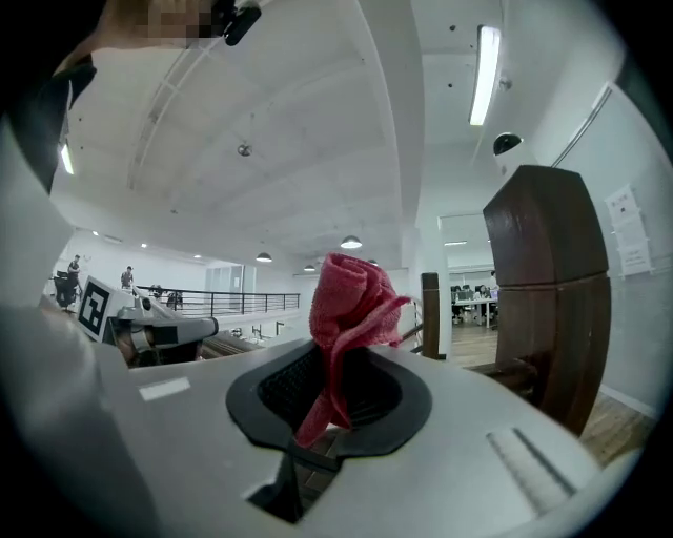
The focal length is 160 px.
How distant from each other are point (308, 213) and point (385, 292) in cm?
457.5

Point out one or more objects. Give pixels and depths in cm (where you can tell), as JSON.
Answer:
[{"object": "cloth", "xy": [351, 305], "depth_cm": 9.9}, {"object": "post", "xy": [546, 284]}]

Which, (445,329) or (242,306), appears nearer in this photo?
(445,329)

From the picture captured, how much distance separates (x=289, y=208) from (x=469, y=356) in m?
4.879

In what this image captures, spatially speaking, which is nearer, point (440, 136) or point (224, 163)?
point (440, 136)

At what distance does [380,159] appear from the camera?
2.474m

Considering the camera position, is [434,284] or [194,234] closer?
[434,284]

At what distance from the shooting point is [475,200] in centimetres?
188.1

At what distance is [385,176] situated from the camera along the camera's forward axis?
287.8cm

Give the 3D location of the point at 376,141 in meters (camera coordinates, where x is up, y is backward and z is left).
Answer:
(1.962, -2.112, -0.677)

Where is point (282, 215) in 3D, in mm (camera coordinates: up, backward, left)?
(1425, -4452, 1546)

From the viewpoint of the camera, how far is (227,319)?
169.87 inches

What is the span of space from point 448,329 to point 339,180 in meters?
3.285

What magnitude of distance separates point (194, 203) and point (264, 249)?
3.038m

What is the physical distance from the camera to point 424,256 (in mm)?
2102

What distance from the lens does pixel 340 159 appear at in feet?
8.291

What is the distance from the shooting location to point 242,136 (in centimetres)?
186.9

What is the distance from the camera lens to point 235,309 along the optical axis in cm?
518.8
